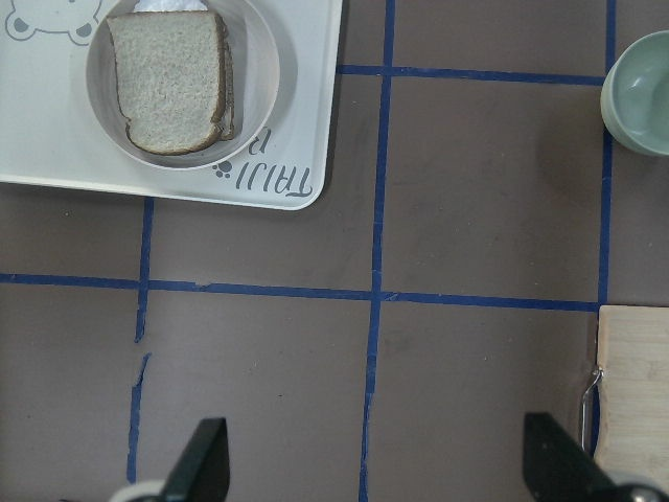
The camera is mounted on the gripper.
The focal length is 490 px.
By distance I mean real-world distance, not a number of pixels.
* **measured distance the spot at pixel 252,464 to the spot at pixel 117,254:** 26.1 centimeters
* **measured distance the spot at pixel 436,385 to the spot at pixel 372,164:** 24.0 centimeters
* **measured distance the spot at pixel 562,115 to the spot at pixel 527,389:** 28.8 centimeters
